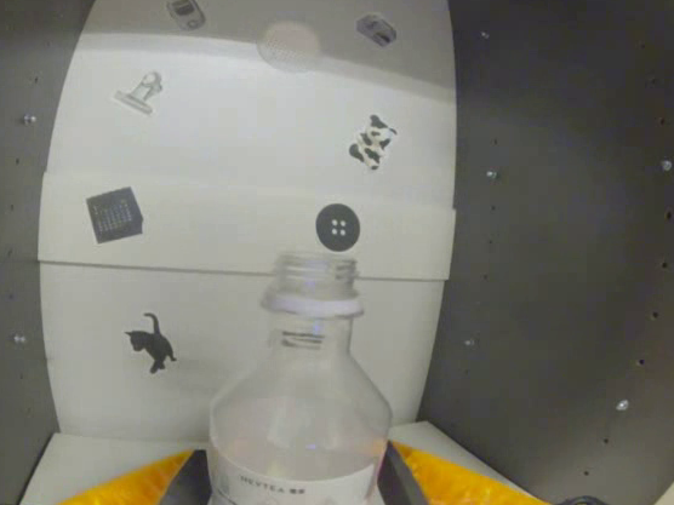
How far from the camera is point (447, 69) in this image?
36.2 cm

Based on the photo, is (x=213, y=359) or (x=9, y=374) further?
(x=213, y=359)

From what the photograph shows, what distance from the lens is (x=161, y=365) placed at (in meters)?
0.28

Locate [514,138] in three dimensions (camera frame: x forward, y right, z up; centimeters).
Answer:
(29.5, 15.5, 11.0)

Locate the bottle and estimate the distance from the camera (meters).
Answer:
[300, 446], 0.102 meters

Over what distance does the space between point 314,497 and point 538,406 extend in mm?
224

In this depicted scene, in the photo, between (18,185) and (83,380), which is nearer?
(18,185)

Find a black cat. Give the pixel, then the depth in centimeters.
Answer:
[152,342], 27.5 centimeters

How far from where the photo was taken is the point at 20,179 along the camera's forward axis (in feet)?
0.62

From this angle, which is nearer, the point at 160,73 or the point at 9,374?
the point at 9,374

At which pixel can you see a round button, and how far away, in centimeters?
[338, 227], 32.4 centimeters

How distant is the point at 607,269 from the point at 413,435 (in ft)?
0.84

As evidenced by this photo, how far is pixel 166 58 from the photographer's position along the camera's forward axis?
0.863ft

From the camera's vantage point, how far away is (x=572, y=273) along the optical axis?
0.780ft

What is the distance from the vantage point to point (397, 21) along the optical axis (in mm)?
340

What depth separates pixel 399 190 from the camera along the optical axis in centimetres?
34.5

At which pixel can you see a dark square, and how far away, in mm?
(114, 214), 257 mm

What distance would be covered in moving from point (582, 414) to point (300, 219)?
27.7cm

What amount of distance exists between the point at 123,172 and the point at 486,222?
1.011ft

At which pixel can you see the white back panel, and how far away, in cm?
[247,181], 29.5 cm

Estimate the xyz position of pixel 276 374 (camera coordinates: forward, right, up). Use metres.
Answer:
(0.116, -0.018, -0.044)

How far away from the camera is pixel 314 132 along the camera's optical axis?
12.33 inches
